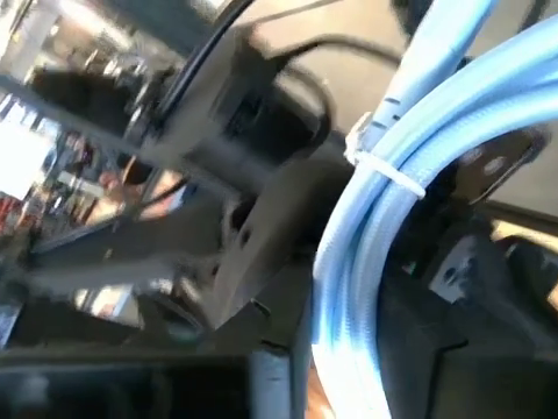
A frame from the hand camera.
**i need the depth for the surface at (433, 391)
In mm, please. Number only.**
65

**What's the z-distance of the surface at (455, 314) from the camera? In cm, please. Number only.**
6.7

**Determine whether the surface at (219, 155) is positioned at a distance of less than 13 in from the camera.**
yes

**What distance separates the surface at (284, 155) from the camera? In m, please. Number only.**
0.186

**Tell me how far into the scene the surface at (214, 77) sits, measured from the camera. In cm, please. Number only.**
17.7

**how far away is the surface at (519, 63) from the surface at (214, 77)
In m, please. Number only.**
0.134

